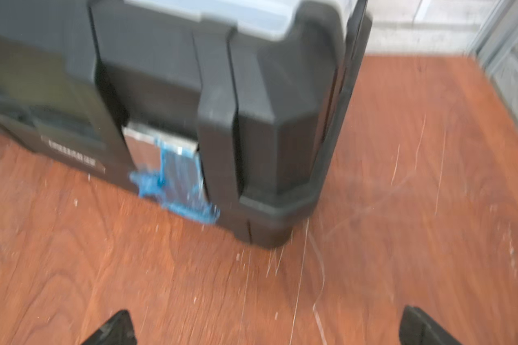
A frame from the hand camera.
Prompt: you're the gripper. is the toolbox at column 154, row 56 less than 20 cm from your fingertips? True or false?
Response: true

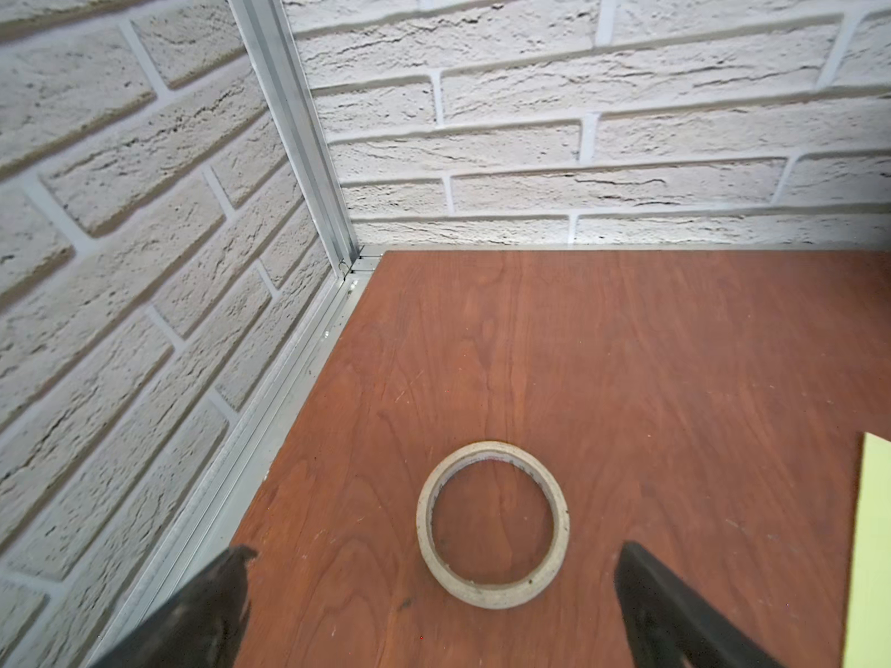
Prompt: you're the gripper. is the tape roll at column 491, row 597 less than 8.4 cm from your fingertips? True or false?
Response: false

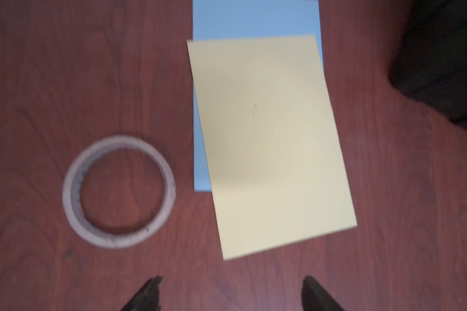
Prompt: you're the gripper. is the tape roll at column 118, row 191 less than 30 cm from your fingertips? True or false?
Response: true

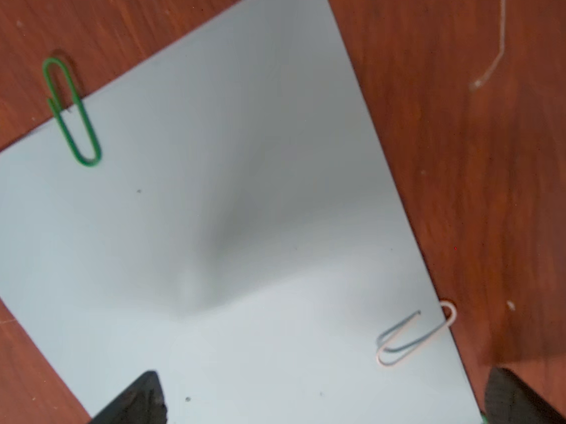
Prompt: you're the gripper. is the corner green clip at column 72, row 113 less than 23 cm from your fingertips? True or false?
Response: true

